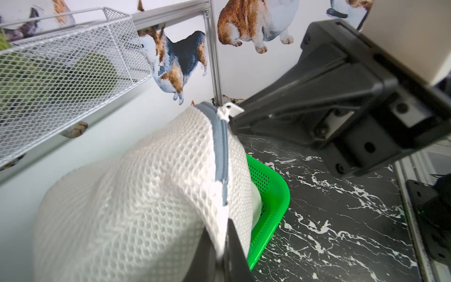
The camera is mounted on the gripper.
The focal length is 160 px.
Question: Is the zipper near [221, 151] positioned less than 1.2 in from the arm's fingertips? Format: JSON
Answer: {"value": false}

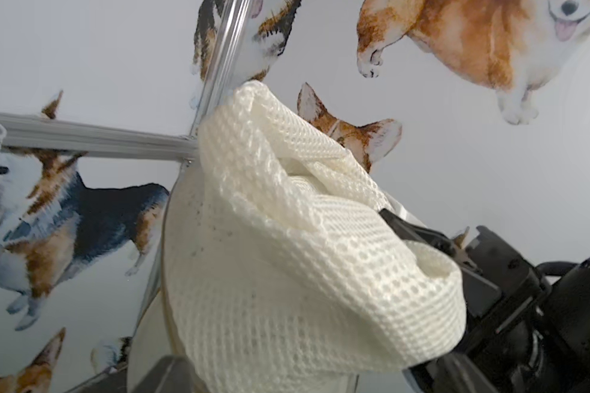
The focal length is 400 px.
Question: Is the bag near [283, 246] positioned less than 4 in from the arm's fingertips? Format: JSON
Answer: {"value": true}

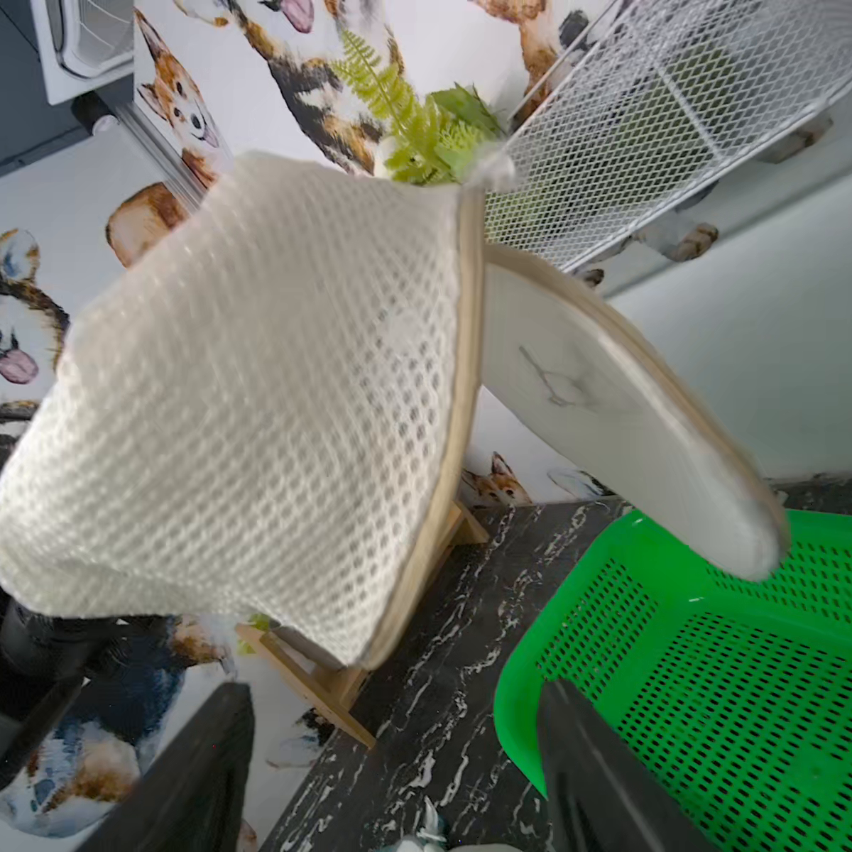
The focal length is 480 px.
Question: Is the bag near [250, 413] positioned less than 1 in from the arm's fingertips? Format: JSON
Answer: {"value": false}

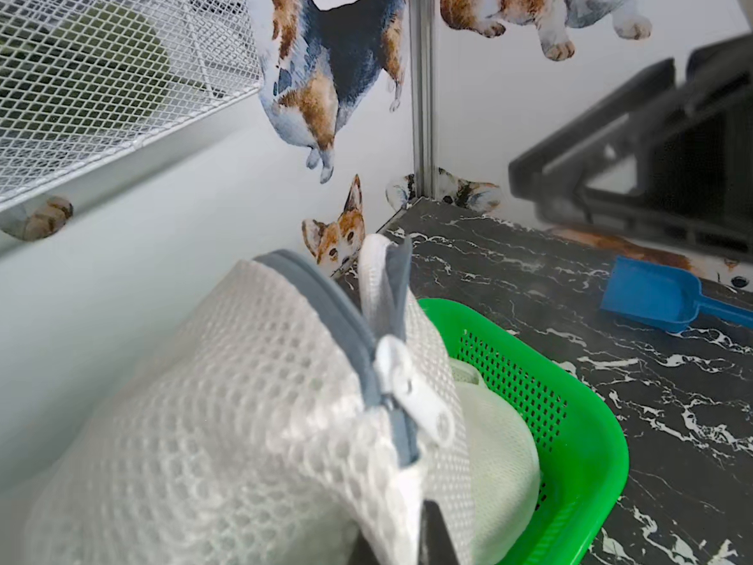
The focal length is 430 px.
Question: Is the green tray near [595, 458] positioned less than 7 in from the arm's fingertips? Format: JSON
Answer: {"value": false}

